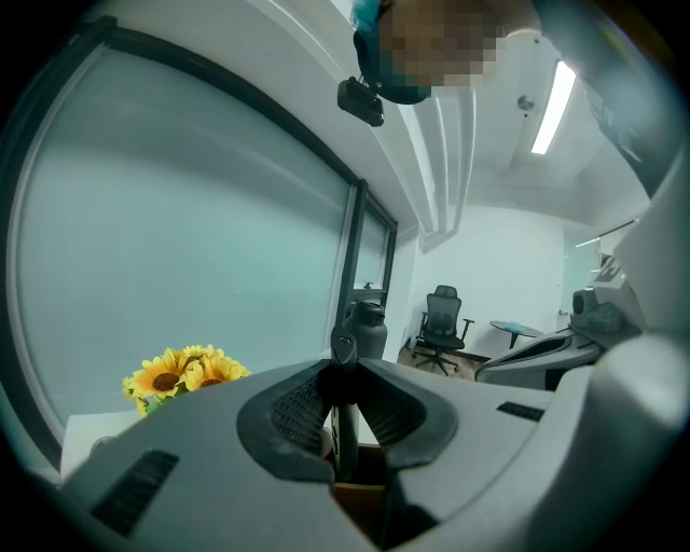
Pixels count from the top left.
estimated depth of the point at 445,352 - 223 centimetres
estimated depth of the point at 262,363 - 73 centimetres
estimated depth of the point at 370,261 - 158 centimetres
